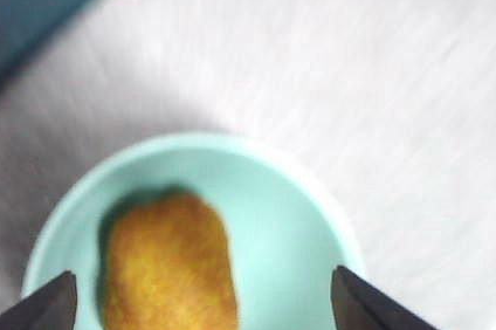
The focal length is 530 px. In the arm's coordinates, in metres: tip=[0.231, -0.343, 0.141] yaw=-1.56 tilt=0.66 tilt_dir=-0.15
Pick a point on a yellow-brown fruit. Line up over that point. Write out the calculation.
Yellow-brown fruit: at (170, 283)
Spot straight below the gripper: (184, 296)
Error right in the image ≈ -0.006 m
Error up in the image ≈ 0.004 m
Image right, in the arm's axes = (cos(yaw), sin(yaw)) = (cos(-1.56), sin(-1.56)) = (0.011, -1.000)
Image up, in the arm's axes = (-sin(yaw), cos(yaw)) = (1.000, 0.011)
Move = error right × image right + error up × image up = -0.006 × (0.011, -1.000) + 0.004 × (1.000, 0.011) = (0.004, 0.006) m
Goal = tip + move = (0.231, -0.343) + (0.004, 0.006) = (0.235, -0.337) m
Distance to move = √(0.004² + 0.006²) = 0.007 m
Lined up already (within 0.02 m)? 0.007 < 0.02, so yes
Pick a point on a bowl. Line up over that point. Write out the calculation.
Bowl: at (291, 178)
Spot straight below the gripper: (184, 296)
Error right in the image ≈ 0.041 m
Error up in the image ≈ 0.045 m
Image right, in the arm's axes = (cos(yaw), sin(yaw)) = (cos(-1.56), sin(-1.56)) = (0.011, -1.000)
Image up, in the arm's axes = (-sin(yaw), cos(yaw)) = (1.000, 0.011)
Move = error right × image right + error up × image up = 0.041 × (0.011, -1.000) + 0.045 × (1.000, 0.011) = (0.045, -0.041) m
Goal = tip + move = (0.231, -0.343) + (0.045, -0.041) = (0.276, -0.384) m
Distance to move = √(0.045² + (-0.041)²) = 0.061 m
Lined up already (within 0.02 m)? 0.061 ≥ 0.02, so no
